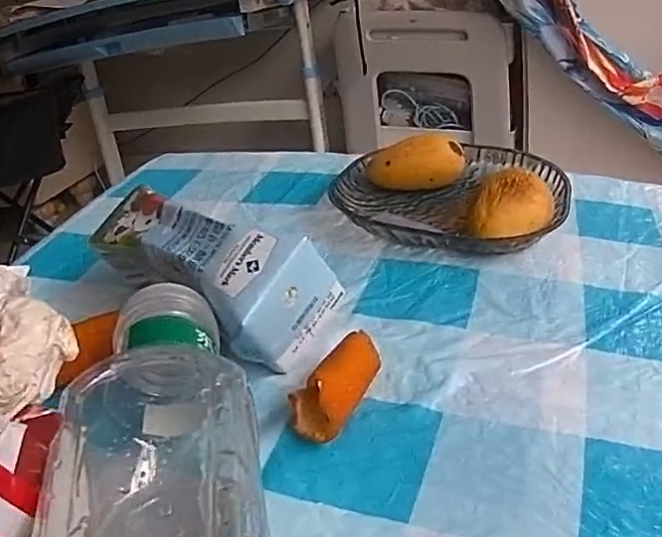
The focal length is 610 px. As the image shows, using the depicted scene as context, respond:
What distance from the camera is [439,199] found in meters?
0.390

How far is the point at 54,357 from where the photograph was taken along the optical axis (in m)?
0.201

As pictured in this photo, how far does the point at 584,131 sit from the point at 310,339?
3.453ft

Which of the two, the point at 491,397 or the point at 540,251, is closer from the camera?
the point at 491,397

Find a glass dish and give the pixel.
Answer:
[449,199]

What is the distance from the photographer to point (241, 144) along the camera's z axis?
1.604m

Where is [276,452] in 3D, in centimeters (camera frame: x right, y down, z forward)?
(-1.8, 6.4, 20.6)

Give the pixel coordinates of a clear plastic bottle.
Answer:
[151,526]

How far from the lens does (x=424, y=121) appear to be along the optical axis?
1.248 m

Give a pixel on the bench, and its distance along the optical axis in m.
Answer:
[648,427], 0.203 m

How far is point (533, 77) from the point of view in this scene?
43.87 inches

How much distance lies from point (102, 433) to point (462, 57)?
45.41 inches

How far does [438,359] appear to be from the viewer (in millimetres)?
247

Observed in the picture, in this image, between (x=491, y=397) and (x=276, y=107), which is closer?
(x=491, y=397)

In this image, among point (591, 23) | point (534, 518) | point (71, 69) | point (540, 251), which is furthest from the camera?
point (71, 69)

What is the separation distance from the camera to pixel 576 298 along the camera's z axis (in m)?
0.283

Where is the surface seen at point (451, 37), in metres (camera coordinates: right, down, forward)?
(0.250, -0.457, 1.128)

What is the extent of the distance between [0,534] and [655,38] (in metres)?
1.236

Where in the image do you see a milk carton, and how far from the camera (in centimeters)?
[241, 278], 22.6 centimeters

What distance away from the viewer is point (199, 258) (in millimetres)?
236

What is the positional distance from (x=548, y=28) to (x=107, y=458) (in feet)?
3.669
